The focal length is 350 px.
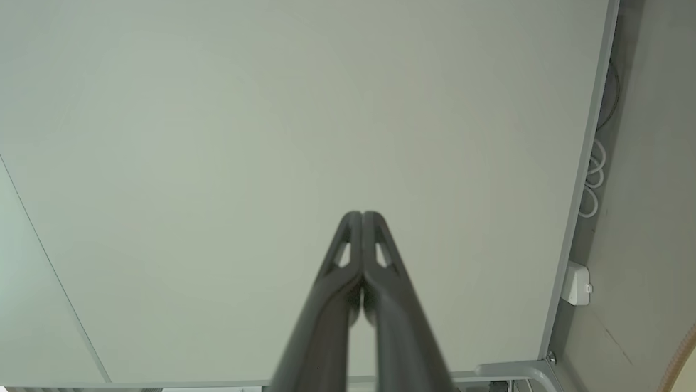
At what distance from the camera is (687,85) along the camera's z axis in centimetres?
49.0

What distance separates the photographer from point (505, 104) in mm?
620

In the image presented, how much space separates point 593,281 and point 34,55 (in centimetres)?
119.8

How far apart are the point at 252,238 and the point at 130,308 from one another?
14.59 inches

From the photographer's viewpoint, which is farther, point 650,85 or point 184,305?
point 184,305

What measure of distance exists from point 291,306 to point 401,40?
613 millimetres

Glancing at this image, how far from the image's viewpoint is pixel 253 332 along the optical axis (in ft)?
2.817

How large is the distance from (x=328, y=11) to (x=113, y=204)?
568 mm

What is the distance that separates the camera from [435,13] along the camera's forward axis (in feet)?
1.856

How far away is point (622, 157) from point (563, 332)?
510 mm

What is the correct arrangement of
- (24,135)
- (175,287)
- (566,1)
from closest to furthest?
1. (566,1)
2. (24,135)
3. (175,287)

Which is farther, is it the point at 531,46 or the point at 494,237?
the point at 494,237

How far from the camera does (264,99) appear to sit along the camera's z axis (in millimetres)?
632

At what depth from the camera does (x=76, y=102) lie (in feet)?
2.103

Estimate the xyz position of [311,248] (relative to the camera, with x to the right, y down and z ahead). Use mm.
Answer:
(-78, 113, 754)

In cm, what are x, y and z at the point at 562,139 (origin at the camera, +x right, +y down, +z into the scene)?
(40.8, -10.9, 64.1)

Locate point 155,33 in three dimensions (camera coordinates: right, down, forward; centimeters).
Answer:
(-32.1, -27.2, 59.2)

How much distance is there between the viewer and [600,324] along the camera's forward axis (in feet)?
2.402

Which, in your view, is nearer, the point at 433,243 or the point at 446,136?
the point at 446,136

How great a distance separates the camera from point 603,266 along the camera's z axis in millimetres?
718

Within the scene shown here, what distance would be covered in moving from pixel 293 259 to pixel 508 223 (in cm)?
46.7

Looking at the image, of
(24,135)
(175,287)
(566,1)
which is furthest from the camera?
(175,287)

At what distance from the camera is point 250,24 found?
0.583 meters
